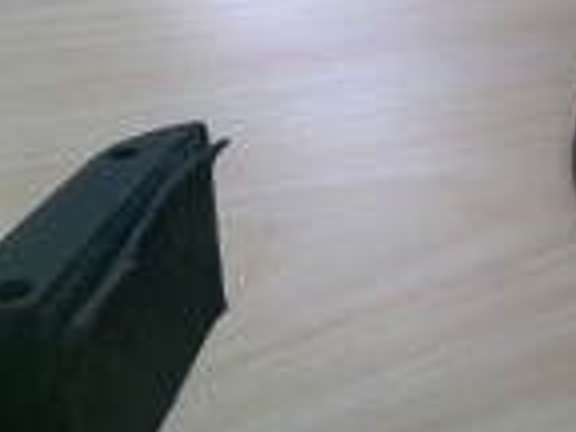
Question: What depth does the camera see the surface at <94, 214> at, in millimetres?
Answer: About 80mm from the camera.

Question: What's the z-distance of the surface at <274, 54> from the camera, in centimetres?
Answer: Roughly 25.9cm.

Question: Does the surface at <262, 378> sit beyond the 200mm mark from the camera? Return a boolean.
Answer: False

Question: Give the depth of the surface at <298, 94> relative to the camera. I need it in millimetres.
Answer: About 242mm from the camera.

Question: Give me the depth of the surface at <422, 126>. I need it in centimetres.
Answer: Roughly 22.9cm from the viewpoint.

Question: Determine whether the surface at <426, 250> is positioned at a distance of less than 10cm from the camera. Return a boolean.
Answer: False

